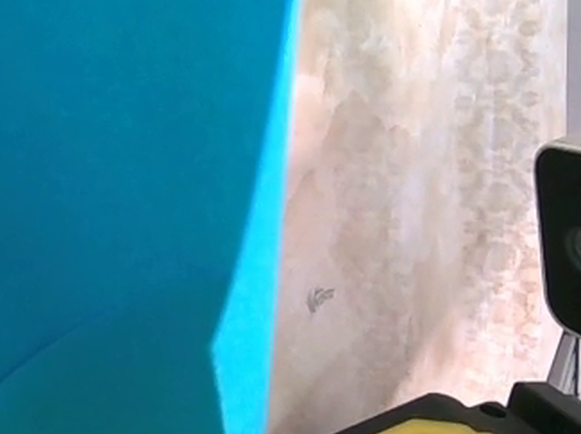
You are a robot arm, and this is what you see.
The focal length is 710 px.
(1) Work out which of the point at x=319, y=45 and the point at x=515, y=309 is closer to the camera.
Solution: point at x=319, y=45
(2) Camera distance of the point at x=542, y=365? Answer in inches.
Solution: 20.1
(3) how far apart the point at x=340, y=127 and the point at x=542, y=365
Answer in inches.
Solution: 15.4
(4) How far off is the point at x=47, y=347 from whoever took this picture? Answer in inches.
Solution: 3.2
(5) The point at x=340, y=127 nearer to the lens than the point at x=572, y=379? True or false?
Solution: true
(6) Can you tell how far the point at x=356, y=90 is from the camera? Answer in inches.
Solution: 7.6
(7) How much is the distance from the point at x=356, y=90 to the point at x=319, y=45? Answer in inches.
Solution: 1.0
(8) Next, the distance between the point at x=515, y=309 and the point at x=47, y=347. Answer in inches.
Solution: 14.3
